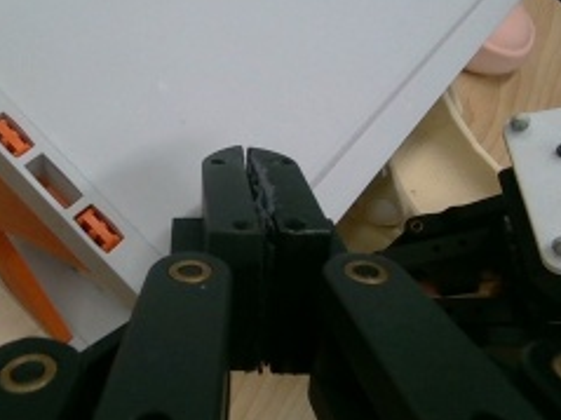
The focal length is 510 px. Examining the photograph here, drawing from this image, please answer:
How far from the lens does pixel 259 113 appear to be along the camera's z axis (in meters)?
0.125

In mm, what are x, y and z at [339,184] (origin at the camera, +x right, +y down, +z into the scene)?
(13, -6, 125)

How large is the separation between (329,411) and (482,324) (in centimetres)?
14.2

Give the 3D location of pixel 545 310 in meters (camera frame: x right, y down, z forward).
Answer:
(0.090, 0.035, 0.195)

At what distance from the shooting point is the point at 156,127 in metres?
0.111

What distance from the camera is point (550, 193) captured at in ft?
0.529

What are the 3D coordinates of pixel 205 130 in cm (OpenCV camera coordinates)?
(-1.8, -1.9, 11.7)

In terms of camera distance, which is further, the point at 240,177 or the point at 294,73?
the point at 294,73

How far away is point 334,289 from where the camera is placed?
0.073 m

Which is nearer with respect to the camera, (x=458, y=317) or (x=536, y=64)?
(x=458, y=317)

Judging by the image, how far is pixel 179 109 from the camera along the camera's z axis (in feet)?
0.379

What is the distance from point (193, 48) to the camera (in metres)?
0.123

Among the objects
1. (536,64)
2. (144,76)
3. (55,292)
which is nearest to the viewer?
(144,76)

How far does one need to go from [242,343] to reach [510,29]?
0.429 meters

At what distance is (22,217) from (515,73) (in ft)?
1.434

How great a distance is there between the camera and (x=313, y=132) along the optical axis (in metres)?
0.129

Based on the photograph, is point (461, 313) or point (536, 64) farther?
point (536, 64)

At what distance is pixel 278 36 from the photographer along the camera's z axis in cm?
13.5

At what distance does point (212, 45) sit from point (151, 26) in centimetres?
1.6

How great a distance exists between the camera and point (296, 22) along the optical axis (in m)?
0.140

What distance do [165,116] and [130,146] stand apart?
12 mm

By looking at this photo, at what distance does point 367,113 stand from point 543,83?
0.391 m

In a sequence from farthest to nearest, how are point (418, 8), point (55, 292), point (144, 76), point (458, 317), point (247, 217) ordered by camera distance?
point (55, 292), point (458, 317), point (418, 8), point (144, 76), point (247, 217)
